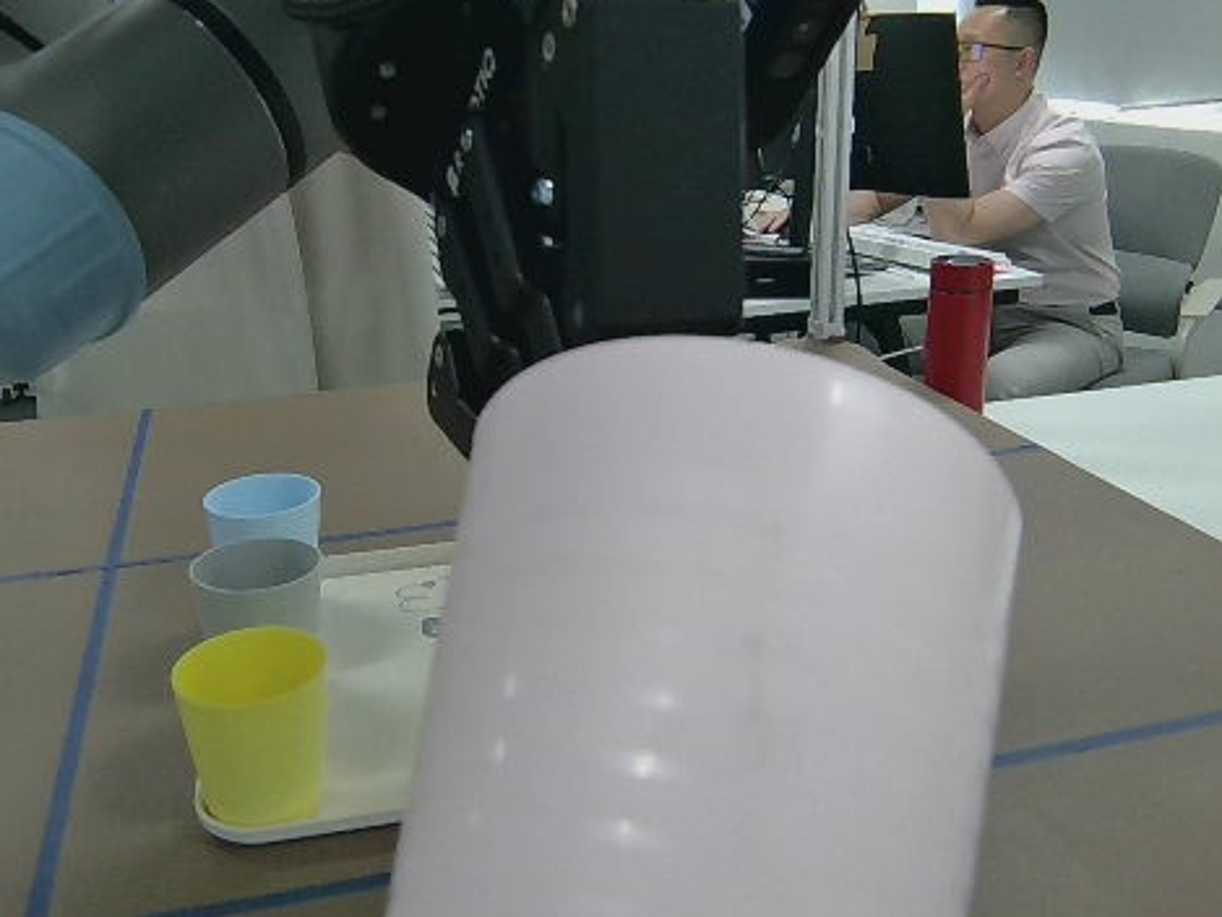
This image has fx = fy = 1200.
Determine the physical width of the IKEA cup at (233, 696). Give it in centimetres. 6.8 cm
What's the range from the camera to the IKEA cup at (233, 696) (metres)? 0.630 m
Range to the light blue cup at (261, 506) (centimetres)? 83.4 cm
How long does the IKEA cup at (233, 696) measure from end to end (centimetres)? 9.7 cm
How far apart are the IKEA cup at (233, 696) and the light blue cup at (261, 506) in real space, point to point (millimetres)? 221 mm
